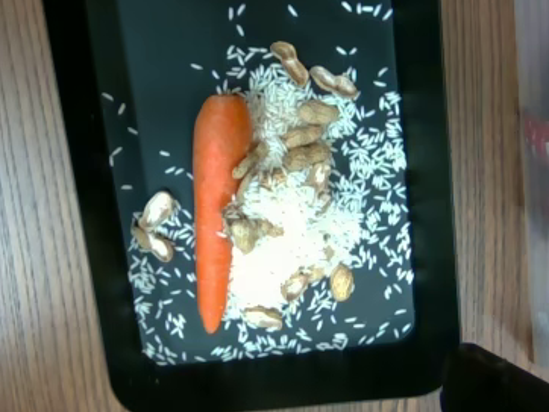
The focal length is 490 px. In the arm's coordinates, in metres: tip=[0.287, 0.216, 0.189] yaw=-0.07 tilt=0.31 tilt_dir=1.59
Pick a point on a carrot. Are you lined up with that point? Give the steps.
Carrot: pixel (225, 126)
Where the gripper would land: (218, 208)
Gap right in the image ≈ 0.003 m
Gap up in the image ≈ 0.043 m
Image right, in the arm's axes = (cos(yaw), sin(yaw)) = (cos(-0.07), sin(-0.07)) = (0.998, -0.070)
Image up, in the arm's axes = (-sin(yaw), cos(yaw)) = (0.070, 0.998)
Move = gap right × image right + gap up × image up = 0.003 × (0.998, -0.070) + 0.043 × (0.070, 0.998) = (0.006, 0.043) m
New position = tip + move = (0.287, 0.216) + (0.006, 0.043) = (0.293, 0.259) m
Length of the move = √(0.006² + 0.043²) = 0.043 m
Lined up (within 0.02 m)? 0.043 ≥ 0.02, so no
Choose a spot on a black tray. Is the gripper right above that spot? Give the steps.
Black tray: pixel (389, 370)
Where the gripper would land: (218, 208)
Gap right in the image ≈ 0.103 m
Gap up in the image ≈ -0.101 m
Image right, in the arm's axes = (cos(yaw), sin(yaw)) = (cos(-0.07), sin(-0.07)) = (0.998, -0.070)
Image up, in the arm's axes = (-sin(yaw), cos(yaw)) = (0.070, 0.998)
Move = gap right × image right + gap up × image up = 0.103 × (0.998, -0.070) + (-0.101) × (0.070, 0.998) = (0.096, -0.108) m
New position = tip + move = (0.287, 0.216) + (0.096, -0.108) = (0.383, 0.108) m
Length of the move = √(0.096² + (-0.108)²) = 0.144 m
Lined up (within 0.02 m)? 0.144 ≥ 0.02, so no
